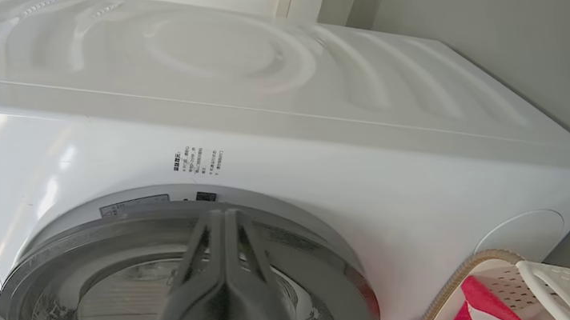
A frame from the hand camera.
point (427, 250) depth: 496 mm
distance between point (375, 230) and point (109, 40): 406 mm
point (201, 197) observed depth: 391 mm
true distance point (111, 22) to point (427, 250): 523 mm
sensor-to-point (258, 195) distance: 409 mm
camera-to-point (375, 230) distance: 464 mm
point (109, 40) depth (from camera): 497 mm
